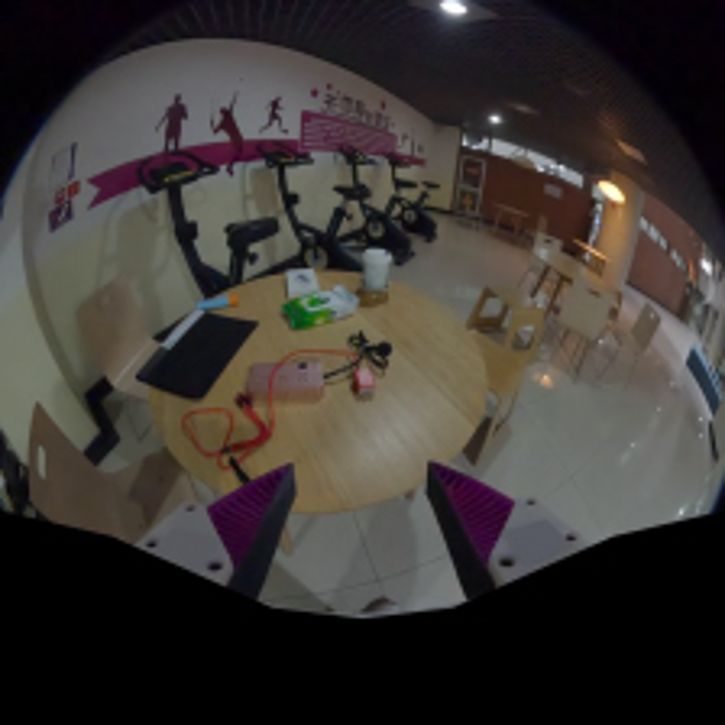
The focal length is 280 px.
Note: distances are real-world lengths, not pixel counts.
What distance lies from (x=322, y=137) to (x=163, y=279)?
7.724 feet

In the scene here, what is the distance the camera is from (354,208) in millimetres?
3650

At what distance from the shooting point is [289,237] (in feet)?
9.316

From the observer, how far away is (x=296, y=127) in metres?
2.072

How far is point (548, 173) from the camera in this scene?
4705mm

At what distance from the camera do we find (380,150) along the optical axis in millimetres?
3627

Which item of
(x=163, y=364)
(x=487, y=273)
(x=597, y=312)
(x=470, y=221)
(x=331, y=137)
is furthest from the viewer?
(x=470, y=221)

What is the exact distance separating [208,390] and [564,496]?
177.0 centimetres

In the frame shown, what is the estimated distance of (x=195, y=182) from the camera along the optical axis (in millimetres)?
1545

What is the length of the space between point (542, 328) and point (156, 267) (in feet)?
9.621

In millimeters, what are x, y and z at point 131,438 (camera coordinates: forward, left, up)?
(1192, 1377, -458)

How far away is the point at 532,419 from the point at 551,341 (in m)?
1.213

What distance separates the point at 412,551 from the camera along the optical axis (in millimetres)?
999

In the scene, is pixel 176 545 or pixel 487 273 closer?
pixel 176 545

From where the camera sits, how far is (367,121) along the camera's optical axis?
2.980 meters

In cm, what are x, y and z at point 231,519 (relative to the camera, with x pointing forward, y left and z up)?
(8.7, 5.0, -6.0)

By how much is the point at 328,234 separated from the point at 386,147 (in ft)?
10.127

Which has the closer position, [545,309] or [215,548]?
[215,548]

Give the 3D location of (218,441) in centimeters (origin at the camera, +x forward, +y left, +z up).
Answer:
(47.2, 27.4, -15.2)

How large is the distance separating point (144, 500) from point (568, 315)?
8.364ft

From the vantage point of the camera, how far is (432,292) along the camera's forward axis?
280.8 cm

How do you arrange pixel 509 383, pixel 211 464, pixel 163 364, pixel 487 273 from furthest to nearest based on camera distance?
pixel 487 273 → pixel 509 383 → pixel 163 364 → pixel 211 464

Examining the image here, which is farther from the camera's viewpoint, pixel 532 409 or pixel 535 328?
pixel 535 328
